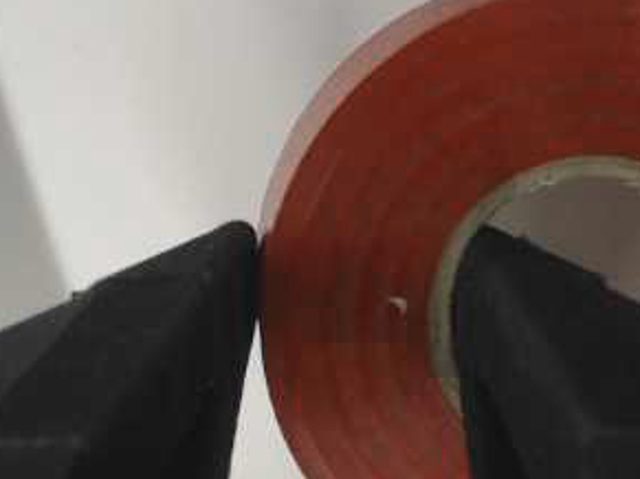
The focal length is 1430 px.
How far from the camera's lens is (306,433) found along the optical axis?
148 millimetres

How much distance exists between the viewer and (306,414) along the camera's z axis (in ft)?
0.483

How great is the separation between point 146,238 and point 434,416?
6.4cm

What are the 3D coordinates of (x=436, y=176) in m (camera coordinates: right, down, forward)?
(0.012, -0.006, 0.141)

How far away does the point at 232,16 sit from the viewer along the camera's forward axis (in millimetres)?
193

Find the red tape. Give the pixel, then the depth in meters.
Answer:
(577,80), 0.140 meters

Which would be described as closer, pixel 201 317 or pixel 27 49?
pixel 201 317

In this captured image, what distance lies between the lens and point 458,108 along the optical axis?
14.0cm

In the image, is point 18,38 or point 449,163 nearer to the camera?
point 449,163

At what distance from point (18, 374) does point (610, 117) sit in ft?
0.216

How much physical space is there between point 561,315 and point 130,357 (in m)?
0.035

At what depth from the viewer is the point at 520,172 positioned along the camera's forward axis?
14.1cm

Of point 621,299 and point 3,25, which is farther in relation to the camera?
point 3,25

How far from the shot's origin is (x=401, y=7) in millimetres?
193

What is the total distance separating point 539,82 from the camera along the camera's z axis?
0.459ft

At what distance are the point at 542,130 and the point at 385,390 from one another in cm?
3.1

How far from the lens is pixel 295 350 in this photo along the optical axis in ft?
0.476

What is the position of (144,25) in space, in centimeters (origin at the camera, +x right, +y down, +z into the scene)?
(-2.4, -2.9, 19.3)
